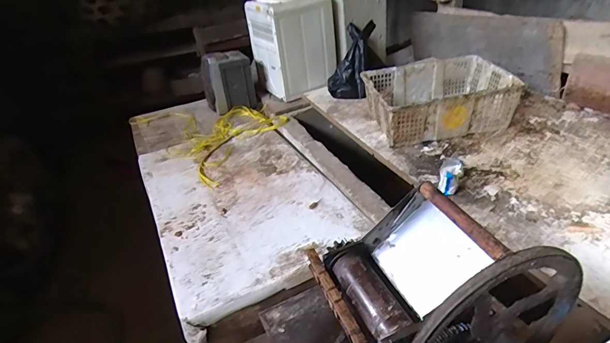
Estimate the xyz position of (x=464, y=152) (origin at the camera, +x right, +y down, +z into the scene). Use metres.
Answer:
(0.515, -0.061, 1.190)

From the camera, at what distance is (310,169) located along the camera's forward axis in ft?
4.209

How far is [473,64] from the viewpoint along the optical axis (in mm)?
1465

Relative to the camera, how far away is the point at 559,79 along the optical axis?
1427 millimetres

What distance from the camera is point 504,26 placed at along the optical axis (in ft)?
5.052

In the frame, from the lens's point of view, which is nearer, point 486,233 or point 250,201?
point 486,233

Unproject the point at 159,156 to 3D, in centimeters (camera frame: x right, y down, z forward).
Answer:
(-58.1, -5.9, 147.6)

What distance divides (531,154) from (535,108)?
0.328 meters

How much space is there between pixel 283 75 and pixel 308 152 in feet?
1.513

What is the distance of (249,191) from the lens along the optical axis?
121.8 centimetres

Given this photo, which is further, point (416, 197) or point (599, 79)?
point (599, 79)

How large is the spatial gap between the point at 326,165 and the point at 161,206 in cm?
56.4

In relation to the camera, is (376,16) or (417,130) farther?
(376,16)

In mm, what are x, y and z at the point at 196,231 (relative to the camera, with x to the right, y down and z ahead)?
(-317, 174, 1074)

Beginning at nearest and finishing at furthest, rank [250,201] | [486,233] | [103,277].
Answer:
1. [486,233]
2. [250,201]
3. [103,277]

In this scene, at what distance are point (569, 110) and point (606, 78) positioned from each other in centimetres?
14.5

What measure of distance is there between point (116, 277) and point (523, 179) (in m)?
1.711

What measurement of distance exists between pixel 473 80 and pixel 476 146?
39.9 cm

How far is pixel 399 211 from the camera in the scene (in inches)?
23.39

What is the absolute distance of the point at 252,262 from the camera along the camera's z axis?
0.948 metres

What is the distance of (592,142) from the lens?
115.6cm

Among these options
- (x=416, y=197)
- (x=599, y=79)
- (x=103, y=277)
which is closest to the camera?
(x=416, y=197)

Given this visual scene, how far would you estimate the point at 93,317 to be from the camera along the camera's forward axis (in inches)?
63.93
